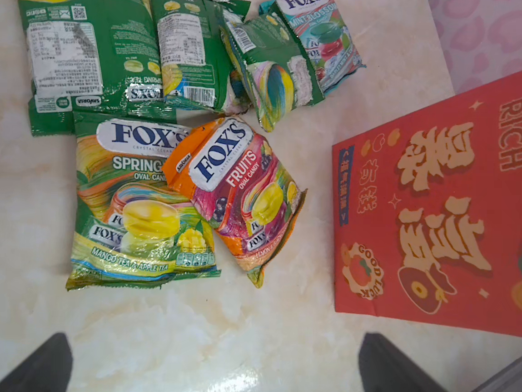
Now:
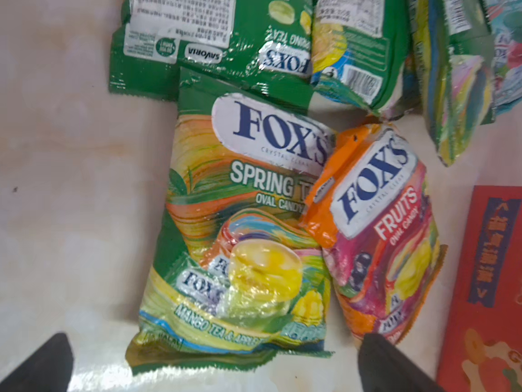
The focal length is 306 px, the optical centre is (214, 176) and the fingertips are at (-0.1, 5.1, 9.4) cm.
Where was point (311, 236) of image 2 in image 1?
[181, 194]
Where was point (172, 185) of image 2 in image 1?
[79, 180]
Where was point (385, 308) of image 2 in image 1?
[247, 231]
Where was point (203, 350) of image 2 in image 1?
[118, 277]
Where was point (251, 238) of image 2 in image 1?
[134, 200]
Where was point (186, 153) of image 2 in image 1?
[83, 159]
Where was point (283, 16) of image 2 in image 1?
[135, 68]
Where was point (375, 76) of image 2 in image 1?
[209, 88]
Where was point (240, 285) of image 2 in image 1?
[133, 230]
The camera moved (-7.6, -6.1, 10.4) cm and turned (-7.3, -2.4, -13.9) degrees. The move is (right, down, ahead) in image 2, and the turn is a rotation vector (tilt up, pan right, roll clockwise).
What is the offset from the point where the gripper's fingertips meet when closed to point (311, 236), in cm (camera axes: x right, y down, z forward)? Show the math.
Match in image 1: (181, 194)
Lens distortion: small
Corrected for the turn = (181, 194) rotated by (7.3, 2.4, 13.9) degrees = (195, 148)
Shift in x = 195 − 311 = -116 px
Pixels from centre = 195 − 214 = -19 px
Depth = (focal length × move right − pixels from centre × move ahead) ÷ shift = (306 × (-7.6) − (-19) × 10.4) ÷ (-116) = (-2325.6 − (-197.6)) ÷ (-116) = -2128 ÷ (-116) = 18.3 cm
Right of the camera ≈ 5.8 cm
Down from the camera ≈ 3.4 cm
Offset = (right, down, depth) − fingertips = (5.8, 3.4, 18.3) − (-0.1, 5.1, 9.4) = (5.9, -1.7, 8.9) cm
Would the fingertips close on that exact spot? no
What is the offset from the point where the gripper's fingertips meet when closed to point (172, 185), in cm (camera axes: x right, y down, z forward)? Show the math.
Match in image 1: (79, 180)
Lens distortion: small
Corrected for the turn = (79, 180) rotated by (7.3, 2.4, 13.9) degrees = (100, 110)
Shift in y = 110 − 185 = -75 px
Pixels from centre = 110 − 176 = -66 px
Depth = (focal length × move down − pixels from centre × move ahead) ÷ shift = (306 × (-6.1) − (-66) × 10.4) ÷ (-75) = (-1866.6 − (-686.4)) ÷ (-75) = -1180.2 ÷ (-75) = 15.7 cm
Right of the camera = (x − centre x) × depth ÷ focal length = (172 − 214) × 15.7 ÷ 306 = -2.2 cm
Down from the camera = (y − centre y) × depth ÷ focal length = (185 − 176) × 15.7 ÷ 306 = 0.5 cm
Offset = (right, down, depth) − fingertips = (-2.2, 0.5, 15.7) − (-0.1, 5.1, 9.4) = (-2.1, -4.6, 6.3) cm
Would the fingertips close on that exact spot? no
